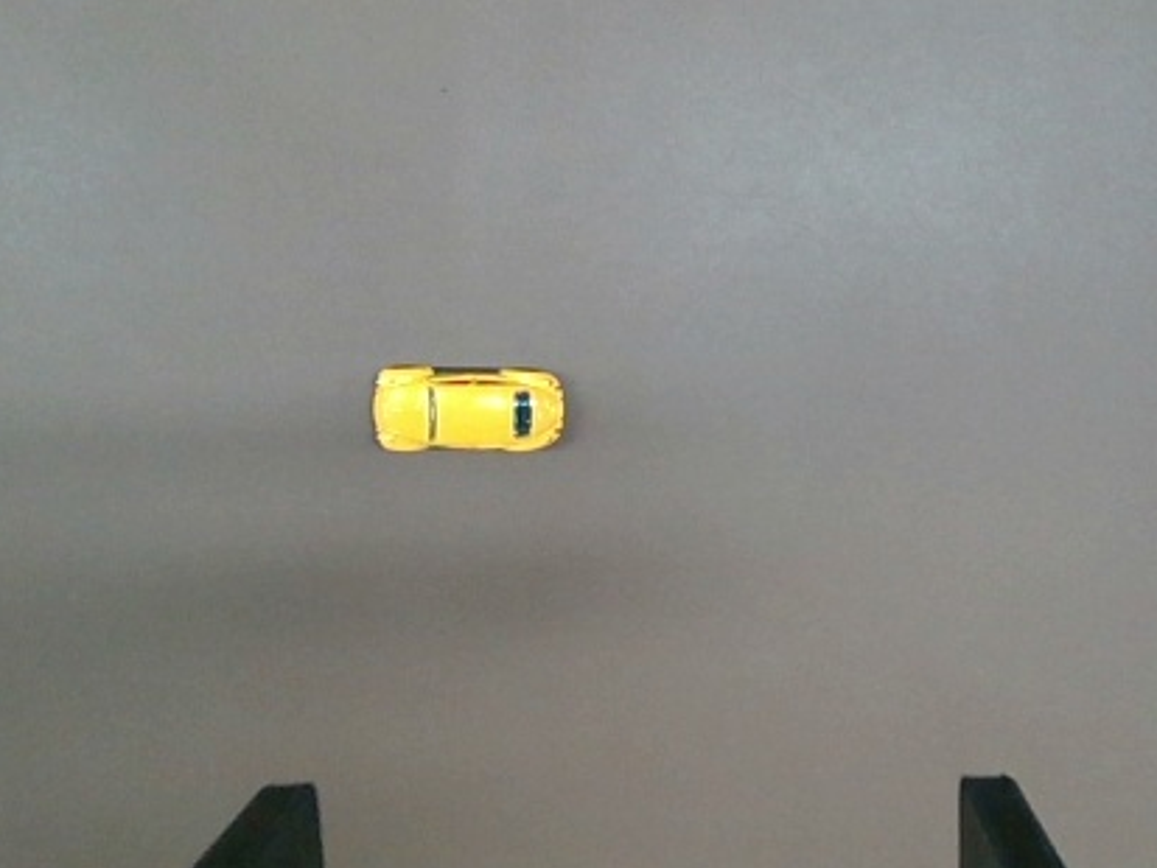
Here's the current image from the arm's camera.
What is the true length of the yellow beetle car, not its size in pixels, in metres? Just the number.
0.101

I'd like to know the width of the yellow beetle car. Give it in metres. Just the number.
0.043

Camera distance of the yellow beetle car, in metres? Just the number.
0.585

